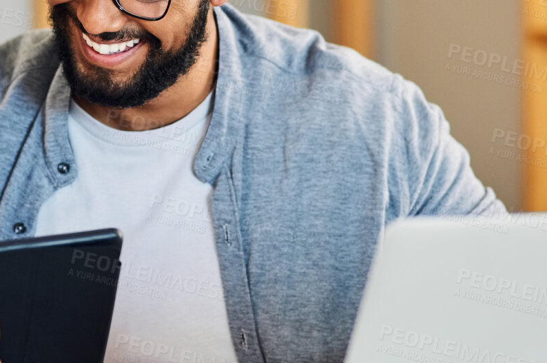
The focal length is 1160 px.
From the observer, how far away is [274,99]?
1558 mm

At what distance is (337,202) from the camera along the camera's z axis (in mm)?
1485

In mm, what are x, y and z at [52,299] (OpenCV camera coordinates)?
(-191, 102, 998)

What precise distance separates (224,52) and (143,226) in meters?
0.26

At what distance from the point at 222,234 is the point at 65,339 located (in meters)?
0.44

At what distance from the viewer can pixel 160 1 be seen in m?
1.40

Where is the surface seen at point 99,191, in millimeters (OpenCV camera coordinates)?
(-227, 13, 1506)

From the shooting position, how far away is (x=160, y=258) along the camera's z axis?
148 centimetres

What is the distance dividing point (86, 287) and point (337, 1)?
5.48 ft

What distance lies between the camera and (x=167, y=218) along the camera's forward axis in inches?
58.9

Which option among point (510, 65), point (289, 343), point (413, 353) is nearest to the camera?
point (413, 353)

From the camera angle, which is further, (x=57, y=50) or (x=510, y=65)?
(x=510, y=65)

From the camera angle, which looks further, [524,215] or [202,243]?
[202,243]

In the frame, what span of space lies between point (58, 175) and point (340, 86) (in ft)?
1.28

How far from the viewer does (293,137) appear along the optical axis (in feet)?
4.96

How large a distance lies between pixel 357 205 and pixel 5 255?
64 centimetres

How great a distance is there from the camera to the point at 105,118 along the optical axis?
156 centimetres

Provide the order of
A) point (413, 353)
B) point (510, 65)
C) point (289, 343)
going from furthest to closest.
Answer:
point (510, 65) → point (289, 343) → point (413, 353)

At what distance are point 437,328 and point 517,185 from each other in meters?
1.69

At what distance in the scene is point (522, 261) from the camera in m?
0.77

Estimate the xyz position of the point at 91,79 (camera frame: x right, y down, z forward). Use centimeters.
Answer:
(-23, -13, 144)

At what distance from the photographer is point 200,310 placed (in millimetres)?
1471

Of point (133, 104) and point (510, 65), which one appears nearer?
point (133, 104)
